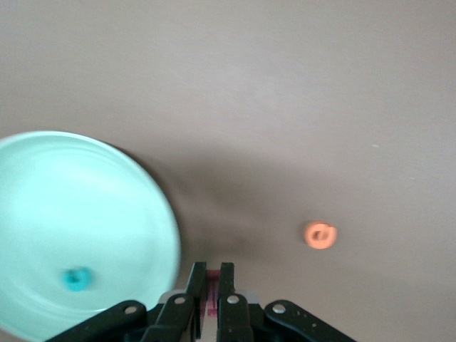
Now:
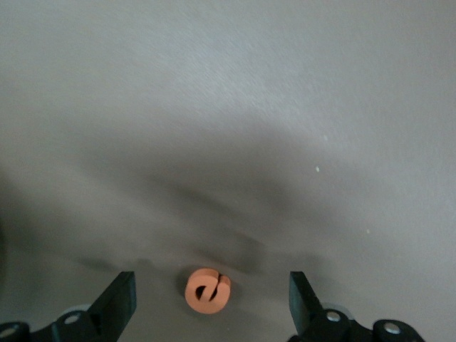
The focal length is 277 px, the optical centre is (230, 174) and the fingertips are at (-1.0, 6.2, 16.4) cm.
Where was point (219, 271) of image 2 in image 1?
[324, 221]
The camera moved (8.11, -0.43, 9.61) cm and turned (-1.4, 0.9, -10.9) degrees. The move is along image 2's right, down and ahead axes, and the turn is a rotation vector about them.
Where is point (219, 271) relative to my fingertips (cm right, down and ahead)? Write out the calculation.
Same point in image 1: (324, 221)
Lens distortion: small
With the camera's turn undone = (324, 221) rotated by (1.4, -0.9, 10.9) degrees = (309, 230)
Shift in x = 309 - 219 = 90 px
Pixels from centre = 309 - 230 = 79 px
Depth = (focal length × move right - pixels from centre × move ahead) / shift = (277 × 8.11 - 79 × 9.61) / 90 = (2246.47 - 759.19) / 90 = 1487.28 / 90 = 16.5 cm
Right of the camera = (x - centre x) × depth / focal length = (219 - 230) × 16.5 / 277 = -0.7 cm
Down from the camera = (y - centre y) × depth / focal length = (271 - 174) × 16.5 / 277 = 5.8 cm
From the fingertips = (right, down, depth) - fingertips = (-0.7, 5.8, 16.5) - (-1.0, 6.2, 16.4) = (0.3, -0.4, 0.1) cm
Between the fingers? yes
